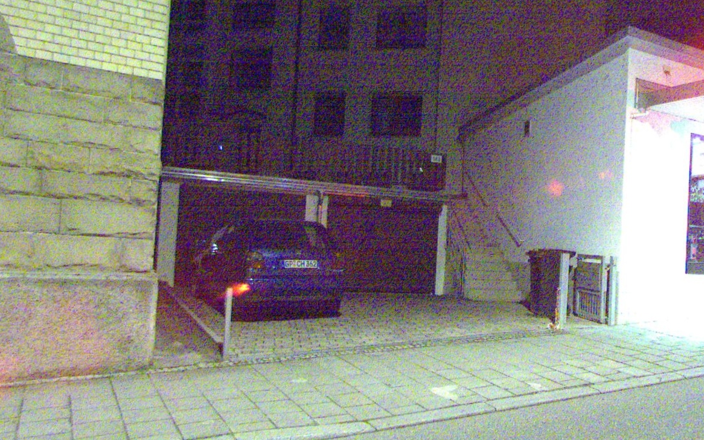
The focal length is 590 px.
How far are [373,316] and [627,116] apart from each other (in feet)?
15.7

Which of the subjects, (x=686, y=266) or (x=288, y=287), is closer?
(x=288, y=287)

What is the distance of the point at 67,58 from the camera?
5.67 metres

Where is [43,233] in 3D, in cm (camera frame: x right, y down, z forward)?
(-266, 12, 556)

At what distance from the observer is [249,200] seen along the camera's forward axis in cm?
1278

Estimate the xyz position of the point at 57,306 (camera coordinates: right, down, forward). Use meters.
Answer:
(-2.54, 0.73, 5.54)

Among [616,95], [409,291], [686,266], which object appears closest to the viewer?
[616,95]

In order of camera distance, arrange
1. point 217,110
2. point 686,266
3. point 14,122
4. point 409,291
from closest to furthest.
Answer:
point 14,122 < point 686,266 < point 409,291 < point 217,110

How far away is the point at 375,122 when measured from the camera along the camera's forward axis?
65.0ft

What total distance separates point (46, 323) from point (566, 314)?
6.90 meters

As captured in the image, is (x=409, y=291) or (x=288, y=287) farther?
(x=409, y=291)

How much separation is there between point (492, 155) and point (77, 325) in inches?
412

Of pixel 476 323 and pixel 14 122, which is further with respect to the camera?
pixel 476 323

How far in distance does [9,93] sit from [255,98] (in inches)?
576

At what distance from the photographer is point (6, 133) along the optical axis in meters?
5.51

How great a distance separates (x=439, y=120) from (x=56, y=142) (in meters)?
13.2

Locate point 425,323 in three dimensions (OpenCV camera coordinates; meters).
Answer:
(1.04, 1.38, 8.14)

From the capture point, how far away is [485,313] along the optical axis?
9108mm

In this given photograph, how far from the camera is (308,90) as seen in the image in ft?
64.2

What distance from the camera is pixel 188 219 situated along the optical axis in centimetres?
1245

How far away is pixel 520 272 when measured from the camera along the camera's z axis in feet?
39.2

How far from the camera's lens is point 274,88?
19.6m

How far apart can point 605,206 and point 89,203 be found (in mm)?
6992
